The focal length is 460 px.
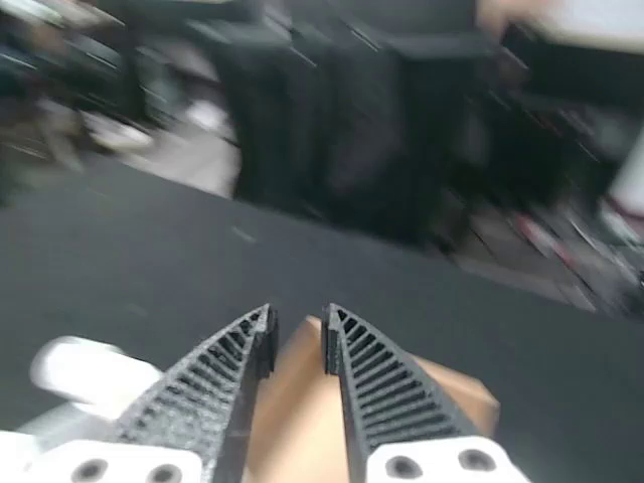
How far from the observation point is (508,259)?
136.9cm

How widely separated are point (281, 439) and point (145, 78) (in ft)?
6.649

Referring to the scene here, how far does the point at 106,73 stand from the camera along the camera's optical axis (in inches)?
74.52

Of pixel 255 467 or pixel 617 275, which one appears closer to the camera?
pixel 255 467

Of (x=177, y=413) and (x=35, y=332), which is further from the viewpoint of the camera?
(x=35, y=332)

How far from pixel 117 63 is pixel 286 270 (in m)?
1.797

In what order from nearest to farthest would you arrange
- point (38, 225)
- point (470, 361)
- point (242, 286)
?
point (470, 361)
point (242, 286)
point (38, 225)

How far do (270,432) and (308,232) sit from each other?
23.8 cm

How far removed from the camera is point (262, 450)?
0.347 m

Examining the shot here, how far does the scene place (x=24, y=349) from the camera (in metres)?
0.437

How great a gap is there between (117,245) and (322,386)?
1.001 feet

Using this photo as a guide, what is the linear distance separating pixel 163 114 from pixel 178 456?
229.4 centimetres

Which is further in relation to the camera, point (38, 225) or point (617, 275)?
point (617, 275)

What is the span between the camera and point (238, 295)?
0.470m

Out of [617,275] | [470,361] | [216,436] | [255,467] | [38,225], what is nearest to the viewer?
[216,436]

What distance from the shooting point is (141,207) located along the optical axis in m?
0.586

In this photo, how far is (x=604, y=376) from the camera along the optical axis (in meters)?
0.386

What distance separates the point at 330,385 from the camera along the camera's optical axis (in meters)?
0.390

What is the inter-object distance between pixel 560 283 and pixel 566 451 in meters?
1.072

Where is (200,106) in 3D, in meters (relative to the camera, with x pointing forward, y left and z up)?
(2.149, 0.542, 0.608)

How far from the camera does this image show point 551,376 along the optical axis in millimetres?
388

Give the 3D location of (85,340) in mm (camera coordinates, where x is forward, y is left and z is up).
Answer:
(441, 222, -101)

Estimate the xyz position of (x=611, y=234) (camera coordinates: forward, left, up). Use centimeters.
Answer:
(136.9, -88.1, 0.2)
